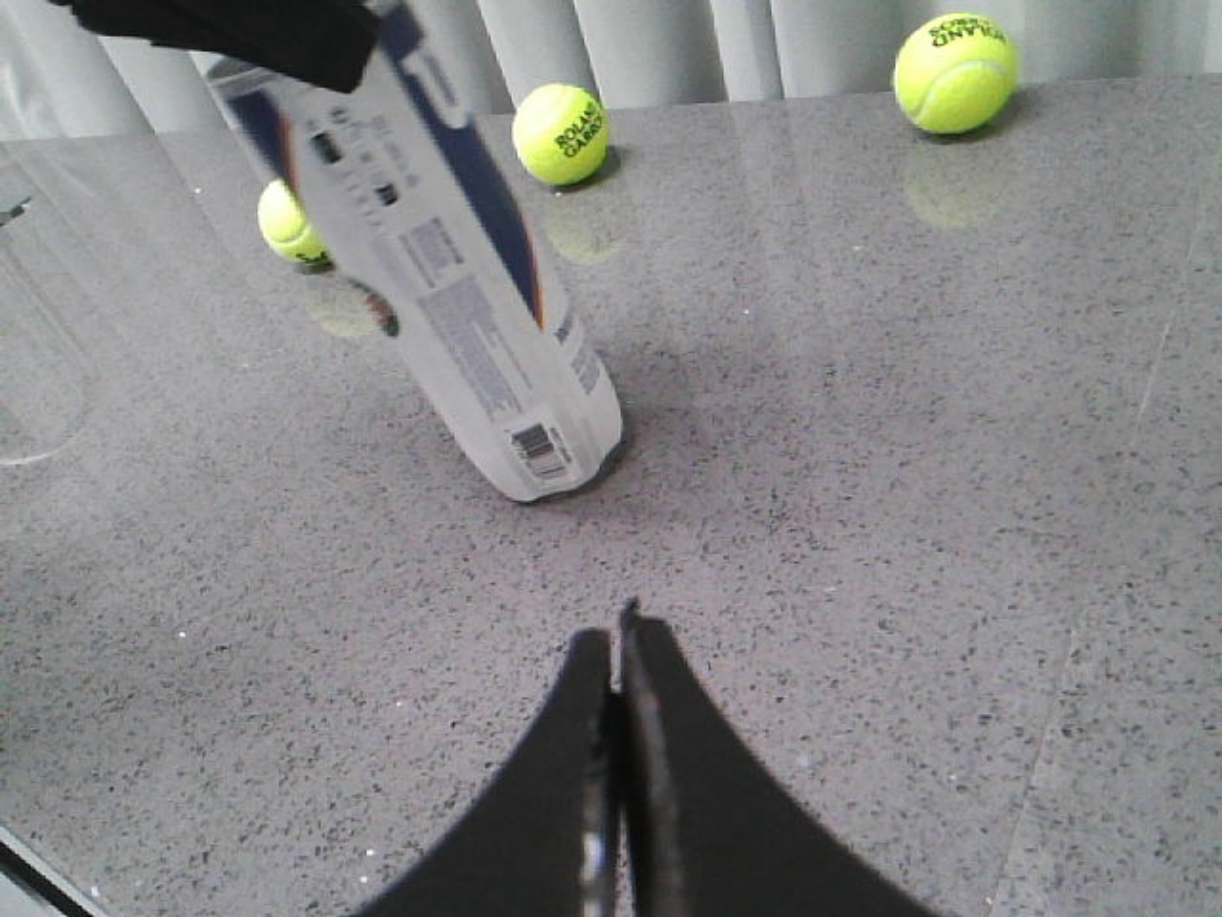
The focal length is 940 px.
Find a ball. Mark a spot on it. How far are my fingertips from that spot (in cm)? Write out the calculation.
Where the fingertips would meet: pixel (628, 694), depth ≈ 11.7 cm
Ball: pixel (562, 119), depth ≈ 64.0 cm
Forward = object depth - fingertip depth = 64.0 - 11.7 = 52.3 cm
Right of the fingertips ≈ -3.2 cm
Down from the fingertips ≈ -24.7 cm
Total distance = √(forward² + right² + down²) = √(52.3² + (-3.2)² + (-24.7)²) = 57.9 cm
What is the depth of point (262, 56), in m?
0.281
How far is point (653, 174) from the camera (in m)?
0.656
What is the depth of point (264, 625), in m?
0.413
